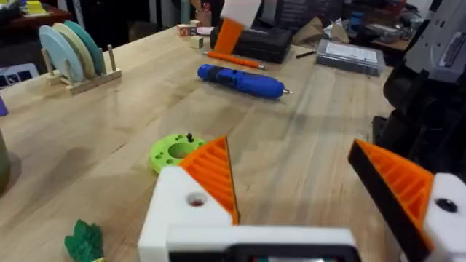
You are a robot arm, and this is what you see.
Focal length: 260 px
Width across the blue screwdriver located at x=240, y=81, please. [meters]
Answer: approx. 0.045 meters
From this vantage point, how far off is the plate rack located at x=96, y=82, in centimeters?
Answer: approx. 57.1 centimeters
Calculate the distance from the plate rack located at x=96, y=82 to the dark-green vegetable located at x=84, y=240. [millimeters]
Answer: approx. 400 millimeters
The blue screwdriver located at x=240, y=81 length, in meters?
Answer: approx. 0.211 meters
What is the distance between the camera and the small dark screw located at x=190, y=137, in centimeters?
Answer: approx. 41.7 centimeters
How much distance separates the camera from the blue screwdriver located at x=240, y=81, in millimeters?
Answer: approx. 593 millimeters
